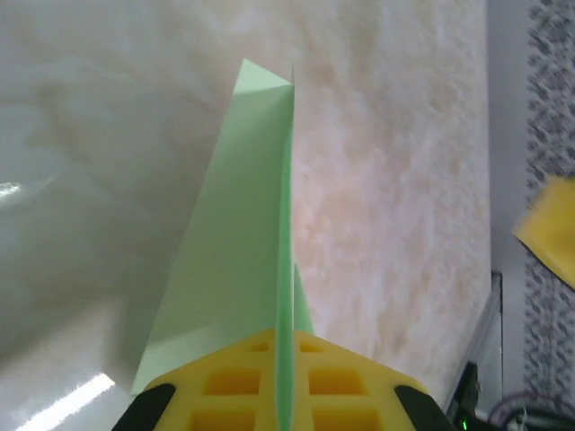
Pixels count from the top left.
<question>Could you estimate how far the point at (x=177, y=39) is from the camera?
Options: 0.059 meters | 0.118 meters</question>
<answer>0.118 meters</answer>
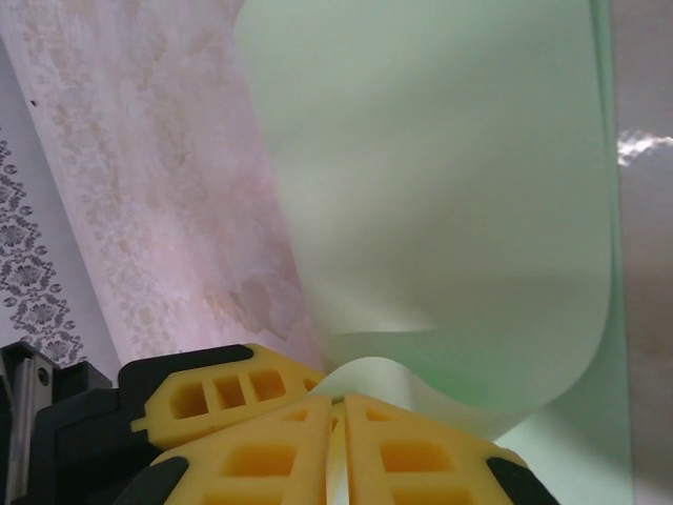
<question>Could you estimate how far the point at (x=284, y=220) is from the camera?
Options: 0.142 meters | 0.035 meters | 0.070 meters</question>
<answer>0.142 meters</answer>
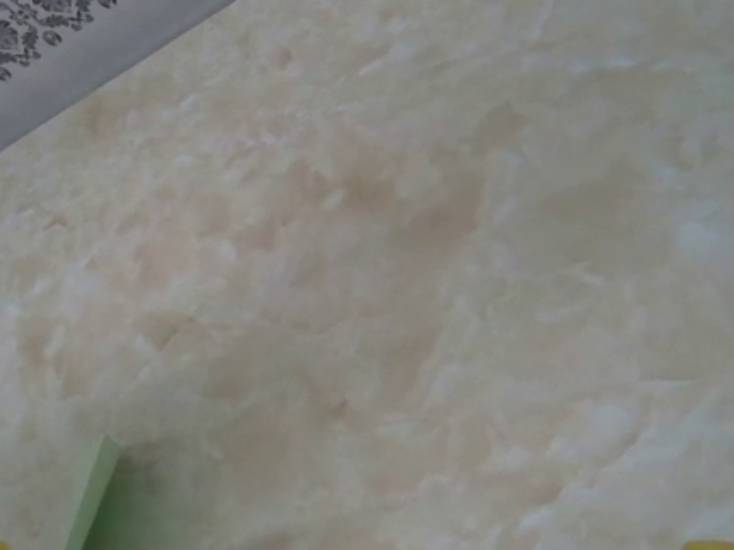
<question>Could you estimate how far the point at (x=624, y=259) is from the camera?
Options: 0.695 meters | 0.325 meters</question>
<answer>0.325 meters</answer>
